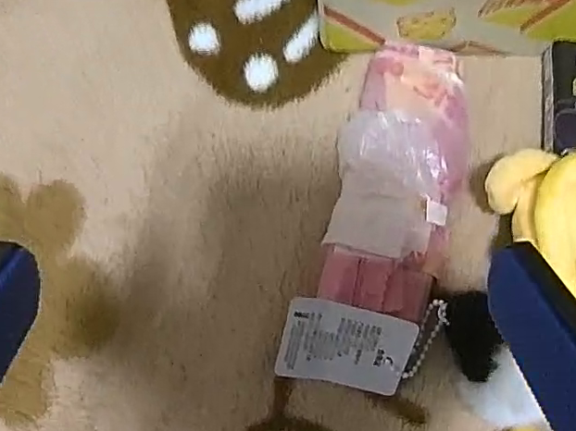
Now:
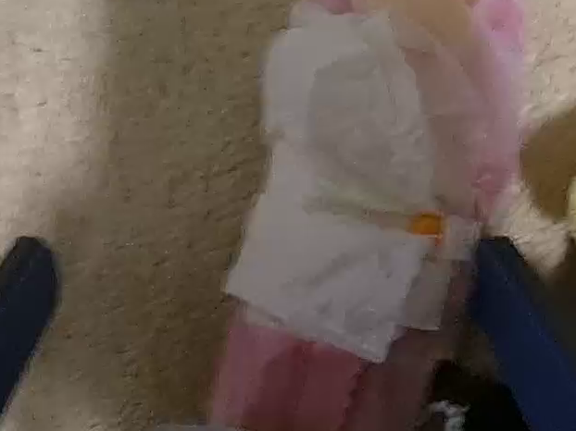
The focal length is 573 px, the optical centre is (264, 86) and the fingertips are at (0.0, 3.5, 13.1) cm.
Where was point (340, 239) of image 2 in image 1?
[379, 210]
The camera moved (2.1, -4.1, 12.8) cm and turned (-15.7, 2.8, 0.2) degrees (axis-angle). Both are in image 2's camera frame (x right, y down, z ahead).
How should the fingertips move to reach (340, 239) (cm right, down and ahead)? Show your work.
In image 1: (379, 210)
Lens distortion: small
Corrected for the turn = (379, 210) rotated by (15.7, -2.8, -0.2) degrees = (348, 50)
Disparity in y = 50 - 239 = -189 px
Pixels from centre = 50 - 86 = -36 px
Depth = (focal length * move down - pixels from centre * move ahead) / disparity = (573 * (-4.1) - (-36) * 12.8) / (-189) = (-2349.3 - (-460.8)) / (-189) = -1888.5 / (-189) = 10.0 cm
Right of the camera = (x - centre x) * depth / focal length = (340 - 264) * 10.0 / 573 = 1.3 cm
Down from the camera = (y - centre y) * depth / focal length = (239 - 86) * 10.0 / 573 = 2.7 cm
Offset = (right, down, depth) - fingertips = (1.3, 2.7, 10.0) - (0.0, 3.5, 13.1) = (1.3, -0.8, -3.1) cm
Between the fingers? maybe
